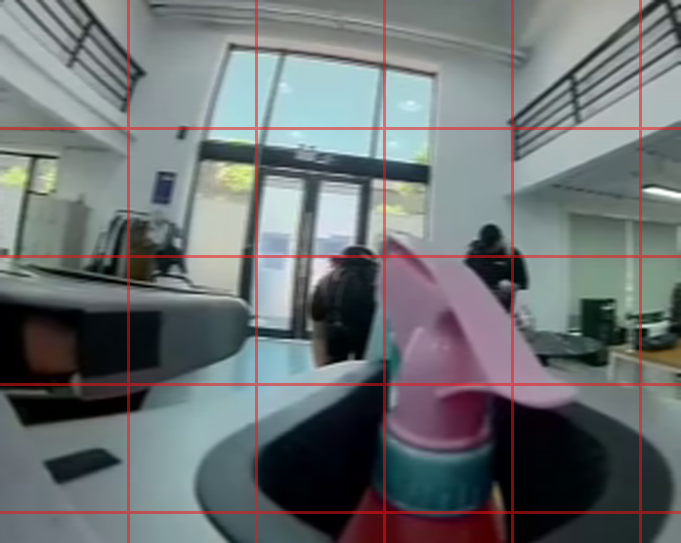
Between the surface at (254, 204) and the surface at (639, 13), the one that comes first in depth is the surface at (639, 13).
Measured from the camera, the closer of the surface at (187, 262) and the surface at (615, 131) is the surface at (615, 131).
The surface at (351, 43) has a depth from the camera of 4.04 m.
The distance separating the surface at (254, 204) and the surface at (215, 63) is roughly 2.14 m.
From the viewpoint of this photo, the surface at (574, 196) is 3.99 m away.
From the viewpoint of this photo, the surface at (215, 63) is 4.17 m away.
